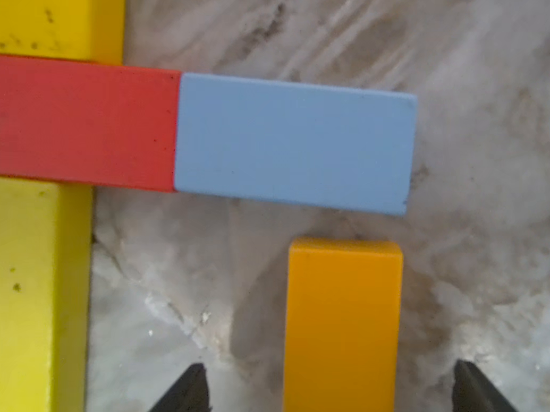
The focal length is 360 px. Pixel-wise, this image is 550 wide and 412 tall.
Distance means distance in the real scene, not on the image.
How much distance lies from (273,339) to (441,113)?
80 millimetres

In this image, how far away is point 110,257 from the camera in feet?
0.397

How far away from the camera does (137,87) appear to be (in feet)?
0.313

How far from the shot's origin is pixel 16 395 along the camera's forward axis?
117 millimetres

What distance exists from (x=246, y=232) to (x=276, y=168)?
1.06 inches

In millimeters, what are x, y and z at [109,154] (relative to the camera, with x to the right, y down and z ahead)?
(-41, -13, 100)

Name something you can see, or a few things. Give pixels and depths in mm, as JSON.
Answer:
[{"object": "orange block", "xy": [341, 292], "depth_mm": 91}, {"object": "blue block", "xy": [294, 143], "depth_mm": 89}, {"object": "red block", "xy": [67, 122], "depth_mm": 101}]

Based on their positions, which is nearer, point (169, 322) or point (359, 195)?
point (359, 195)

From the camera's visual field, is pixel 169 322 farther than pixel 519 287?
Yes

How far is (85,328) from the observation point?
124 millimetres

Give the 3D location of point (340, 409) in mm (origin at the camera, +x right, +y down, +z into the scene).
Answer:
(18, 49, 95)

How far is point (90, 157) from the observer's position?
10.1cm

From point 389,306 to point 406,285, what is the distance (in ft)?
0.053

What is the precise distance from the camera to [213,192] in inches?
3.75

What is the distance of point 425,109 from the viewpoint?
94mm

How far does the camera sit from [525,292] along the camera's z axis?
9.5 centimetres

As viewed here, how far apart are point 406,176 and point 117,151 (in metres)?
0.074
